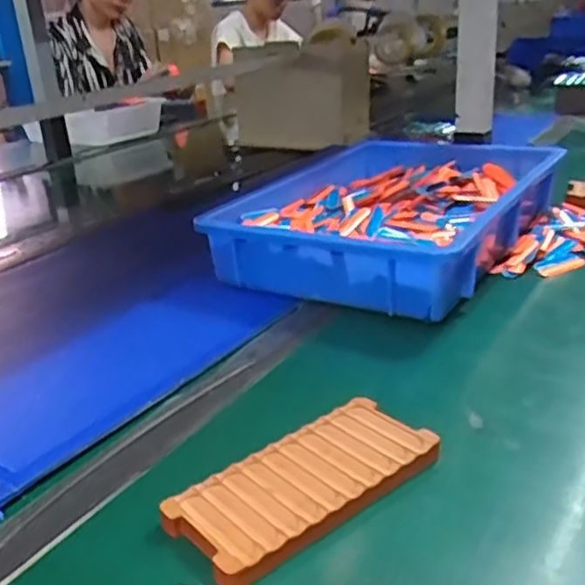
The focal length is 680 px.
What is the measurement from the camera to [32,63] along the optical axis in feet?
4.674

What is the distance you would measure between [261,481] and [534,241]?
0.515 meters

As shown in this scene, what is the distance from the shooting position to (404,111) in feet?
7.634

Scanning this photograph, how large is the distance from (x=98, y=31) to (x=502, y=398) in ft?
7.249

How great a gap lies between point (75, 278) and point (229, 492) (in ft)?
1.557

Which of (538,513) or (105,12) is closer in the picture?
(538,513)

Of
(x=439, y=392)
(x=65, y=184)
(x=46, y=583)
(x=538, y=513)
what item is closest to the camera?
(x=46, y=583)

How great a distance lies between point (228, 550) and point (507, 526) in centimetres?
16.6

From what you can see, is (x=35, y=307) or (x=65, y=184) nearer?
(x=35, y=307)

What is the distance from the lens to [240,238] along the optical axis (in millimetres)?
704

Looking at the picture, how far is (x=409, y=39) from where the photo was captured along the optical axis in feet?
6.801

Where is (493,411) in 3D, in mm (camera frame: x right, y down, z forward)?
(146, 87, 508)

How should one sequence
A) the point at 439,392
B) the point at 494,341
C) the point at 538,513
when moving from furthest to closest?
the point at 494,341 > the point at 439,392 > the point at 538,513

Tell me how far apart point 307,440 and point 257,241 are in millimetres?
280

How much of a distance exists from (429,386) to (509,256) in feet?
0.969

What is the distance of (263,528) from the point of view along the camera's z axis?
1.271ft

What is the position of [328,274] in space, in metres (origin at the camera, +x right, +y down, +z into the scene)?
(0.035, -0.017, 0.671)

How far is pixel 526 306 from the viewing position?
661 mm

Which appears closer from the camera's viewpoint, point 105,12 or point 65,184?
point 65,184

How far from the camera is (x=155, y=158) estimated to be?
1772 millimetres

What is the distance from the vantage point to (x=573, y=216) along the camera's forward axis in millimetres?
917

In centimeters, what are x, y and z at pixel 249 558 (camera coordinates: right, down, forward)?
(-2.3, 14.3, 36.6)

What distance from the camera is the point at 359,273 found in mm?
650
